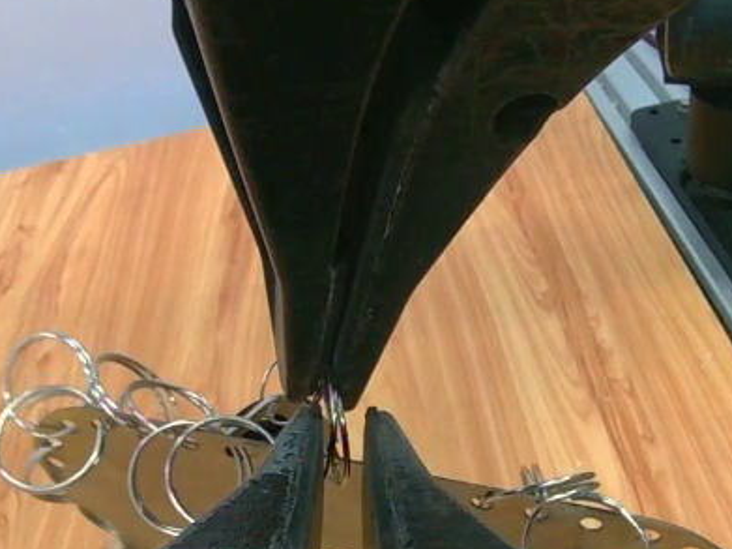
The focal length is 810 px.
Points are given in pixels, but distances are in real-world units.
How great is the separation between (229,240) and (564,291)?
22.5 centimetres

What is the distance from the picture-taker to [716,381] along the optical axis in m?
0.367

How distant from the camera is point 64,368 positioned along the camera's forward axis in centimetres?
46.8

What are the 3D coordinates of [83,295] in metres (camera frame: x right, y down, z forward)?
(-0.184, 0.014, 0.522)

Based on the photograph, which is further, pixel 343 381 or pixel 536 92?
pixel 343 381

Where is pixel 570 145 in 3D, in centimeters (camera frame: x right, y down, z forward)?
(13.5, -8.5, 54.4)

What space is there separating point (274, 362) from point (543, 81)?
0.349m

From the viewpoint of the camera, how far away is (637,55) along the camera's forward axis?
620mm

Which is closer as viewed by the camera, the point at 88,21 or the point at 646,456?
the point at 646,456

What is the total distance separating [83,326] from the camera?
49.7 cm

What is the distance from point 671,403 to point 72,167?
1.680ft

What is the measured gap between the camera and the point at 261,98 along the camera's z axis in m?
0.090

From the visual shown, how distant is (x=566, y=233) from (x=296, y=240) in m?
0.380

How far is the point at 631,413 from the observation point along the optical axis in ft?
1.187

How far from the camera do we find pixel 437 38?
0.092m

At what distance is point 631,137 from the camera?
53.6 cm

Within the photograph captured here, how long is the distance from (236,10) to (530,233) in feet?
1.372

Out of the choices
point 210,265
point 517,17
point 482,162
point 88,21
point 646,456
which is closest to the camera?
point 517,17

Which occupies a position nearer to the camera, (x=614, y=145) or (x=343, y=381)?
(x=343, y=381)

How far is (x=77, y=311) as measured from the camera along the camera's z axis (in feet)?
1.676

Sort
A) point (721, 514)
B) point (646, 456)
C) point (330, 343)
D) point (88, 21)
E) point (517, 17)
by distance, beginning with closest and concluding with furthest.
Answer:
1. point (517, 17)
2. point (330, 343)
3. point (721, 514)
4. point (646, 456)
5. point (88, 21)

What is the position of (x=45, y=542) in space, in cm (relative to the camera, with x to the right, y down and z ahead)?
(-15.0, 12.6, 36.9)

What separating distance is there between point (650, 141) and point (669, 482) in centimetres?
25.3
